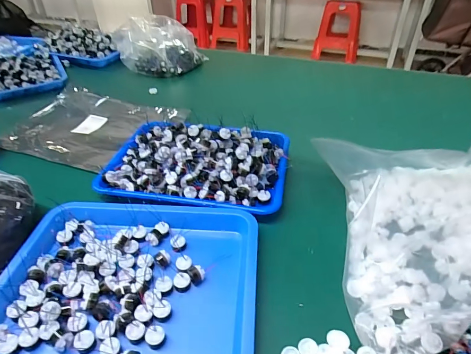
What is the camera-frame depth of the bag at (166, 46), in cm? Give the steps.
Edges: (119, 58), (208, 58)
Real span across the view ≈ 30.1 cm
Apparent span = 208 − 119 = 89 px
Focal length ≈ 330 px
Depth = focal length × real span ÷ apparent span = 330 × 30.1 ÷ 89 = 111.6 cm
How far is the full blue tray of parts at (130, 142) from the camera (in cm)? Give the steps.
Edges: (93, 177), (282, 202)
Real span across the view ≈ 35.6 cm
Apparent span = √((282 − 93)² + (202 − 177)²) = 191 px
Depth = focal length × real span ÷ apparent span = 330 × 35.6 ÷ 191 = 61.5 cm
